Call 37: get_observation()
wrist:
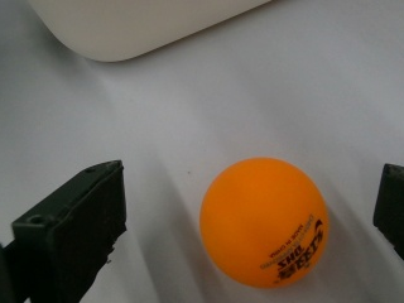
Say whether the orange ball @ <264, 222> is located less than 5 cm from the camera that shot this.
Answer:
No
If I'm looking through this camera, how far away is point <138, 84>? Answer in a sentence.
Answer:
In this image, the depth of point <138, 84> is roughly 14.8 cm.
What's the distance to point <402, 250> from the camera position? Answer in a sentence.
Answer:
The estimated depth of point <402, 250> from the camera is 7.3 cm.
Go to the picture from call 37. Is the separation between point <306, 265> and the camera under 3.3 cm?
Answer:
No
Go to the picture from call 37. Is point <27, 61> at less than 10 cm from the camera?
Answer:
No
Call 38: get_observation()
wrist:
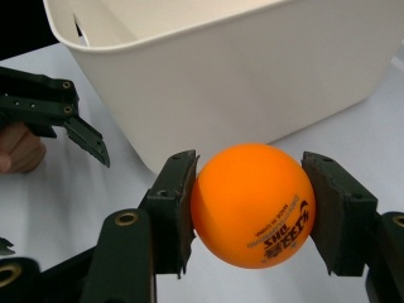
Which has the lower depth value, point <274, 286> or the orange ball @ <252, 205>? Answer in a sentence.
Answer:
Of the two, point <274, 286> and the orange ball @ <252, 205>, the one nearest the camera is the orange ball @ <252, 205>.
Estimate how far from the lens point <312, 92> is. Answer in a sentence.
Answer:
The picture puts point <312, 92> at a depth of 21.3 cm.
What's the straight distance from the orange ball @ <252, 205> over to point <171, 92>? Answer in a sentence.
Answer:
The orange ball @ <252, 205> and point <171, 92> are 11.0 cm apart.
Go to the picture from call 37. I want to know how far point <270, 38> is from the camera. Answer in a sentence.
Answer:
Seen from the camera, point <270, 38> lies at a depth of 15.3 cm.
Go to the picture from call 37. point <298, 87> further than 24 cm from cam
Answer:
No
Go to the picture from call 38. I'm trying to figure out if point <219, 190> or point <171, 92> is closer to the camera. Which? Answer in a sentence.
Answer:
The nearer to the camera, of point <219, 190> and point <171, 92>, is point <219, 190>.
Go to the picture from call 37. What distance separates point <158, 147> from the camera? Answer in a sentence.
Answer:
The distance from the camera to point <158, 147> is 12.9 cm.
